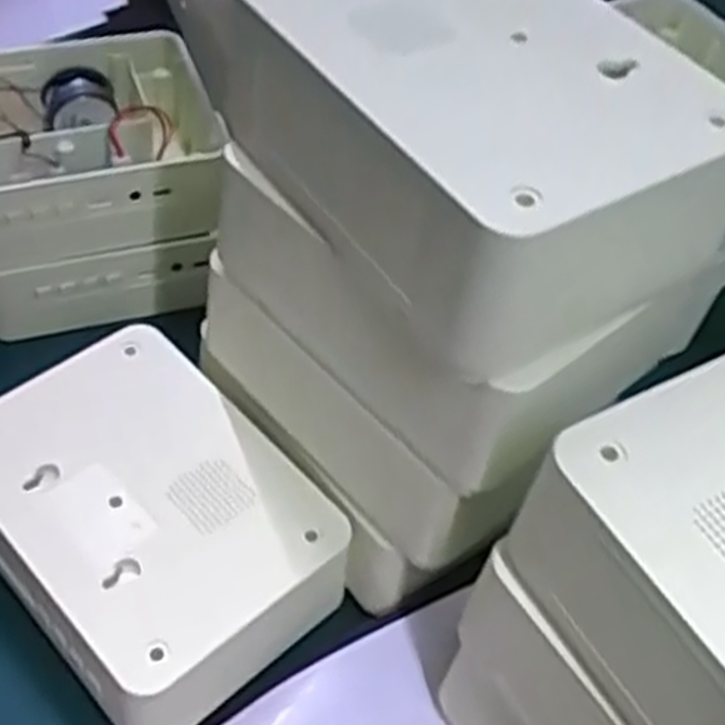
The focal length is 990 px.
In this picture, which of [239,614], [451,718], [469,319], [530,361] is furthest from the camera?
[451,718]

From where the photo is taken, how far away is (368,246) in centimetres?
31.6

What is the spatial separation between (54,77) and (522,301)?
316 millimetres

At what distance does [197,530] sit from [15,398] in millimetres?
95

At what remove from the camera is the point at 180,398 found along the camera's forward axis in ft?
1.319

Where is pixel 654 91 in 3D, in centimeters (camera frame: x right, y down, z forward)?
(8.3, -7.7, 28.6)

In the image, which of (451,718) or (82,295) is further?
(82,295)

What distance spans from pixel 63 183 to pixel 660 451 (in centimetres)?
27.7

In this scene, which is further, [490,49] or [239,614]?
[239,614]

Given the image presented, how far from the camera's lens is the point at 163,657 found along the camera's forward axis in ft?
1.105

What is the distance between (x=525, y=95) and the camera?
0.291 m

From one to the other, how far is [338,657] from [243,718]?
4.2cm

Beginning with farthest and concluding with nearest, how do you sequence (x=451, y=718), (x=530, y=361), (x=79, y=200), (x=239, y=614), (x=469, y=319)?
(x=79, y=200)
(x=451, y=718)
(x=239, y=614)
(x=530, y=361)
(x=469, y=319)

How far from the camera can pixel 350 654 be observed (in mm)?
389

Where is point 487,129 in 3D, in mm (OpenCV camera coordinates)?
(37, -69, 294)

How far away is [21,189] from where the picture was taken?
41.7 cm

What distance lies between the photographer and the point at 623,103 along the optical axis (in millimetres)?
285

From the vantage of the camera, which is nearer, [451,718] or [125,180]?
[451,718]

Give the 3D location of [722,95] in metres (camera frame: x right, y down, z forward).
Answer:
(0.099, -0.074, 0.278)

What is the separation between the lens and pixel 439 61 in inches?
11.47

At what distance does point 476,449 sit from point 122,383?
170 millimetres

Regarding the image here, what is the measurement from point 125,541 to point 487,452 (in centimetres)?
14.3

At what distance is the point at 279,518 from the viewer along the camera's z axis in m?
0.376
